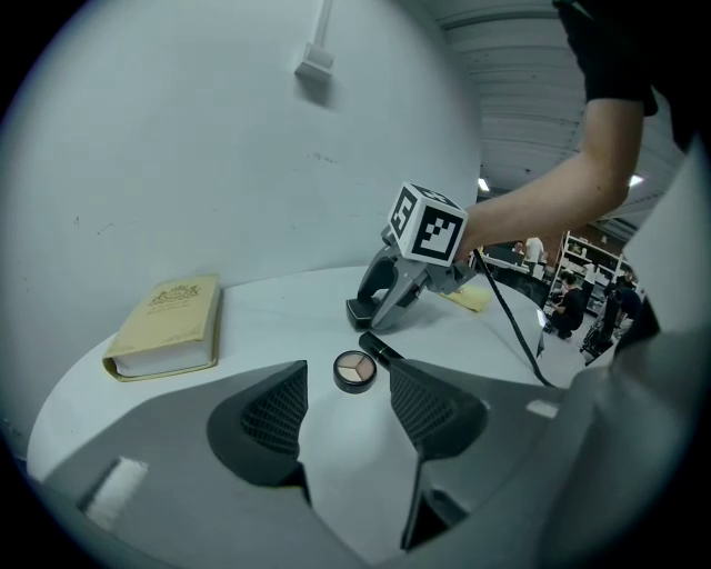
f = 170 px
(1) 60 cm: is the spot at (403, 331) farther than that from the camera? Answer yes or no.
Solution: no
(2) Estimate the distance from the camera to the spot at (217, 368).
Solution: 16.3 cm, roughly.
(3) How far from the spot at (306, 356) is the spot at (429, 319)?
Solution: 23.4 cm
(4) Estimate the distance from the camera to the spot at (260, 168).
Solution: Its depth is about 30.2 cm.
